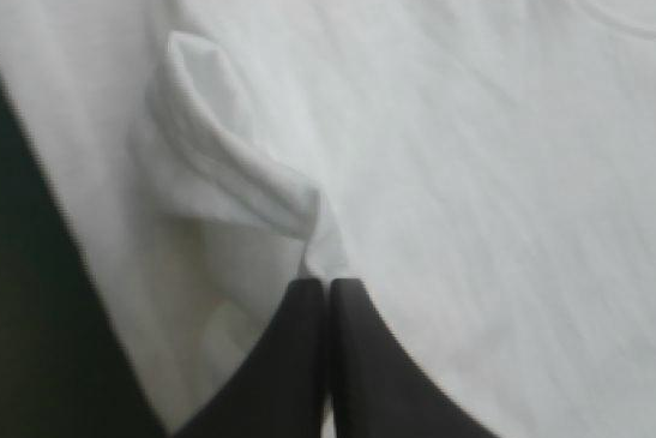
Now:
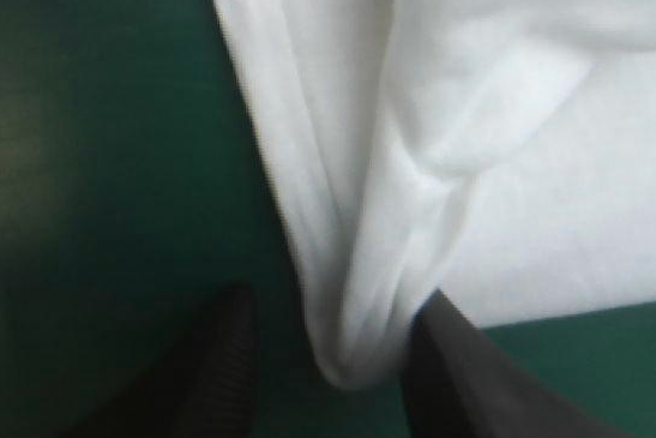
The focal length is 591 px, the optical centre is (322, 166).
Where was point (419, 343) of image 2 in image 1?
on the gripper
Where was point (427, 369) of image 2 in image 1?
on the gripper
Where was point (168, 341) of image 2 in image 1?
on the gripper
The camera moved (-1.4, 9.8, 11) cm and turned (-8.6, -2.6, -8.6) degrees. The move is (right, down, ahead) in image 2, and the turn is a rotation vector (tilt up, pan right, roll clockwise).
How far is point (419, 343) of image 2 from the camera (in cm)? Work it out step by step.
In image 1: it moves with the camera, so can't triangulate
Depth ~ 9.8 cm
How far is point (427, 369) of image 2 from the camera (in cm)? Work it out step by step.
In image 1: it moves with the camera, so can't triangulate
Depth ~ 9.3 cm
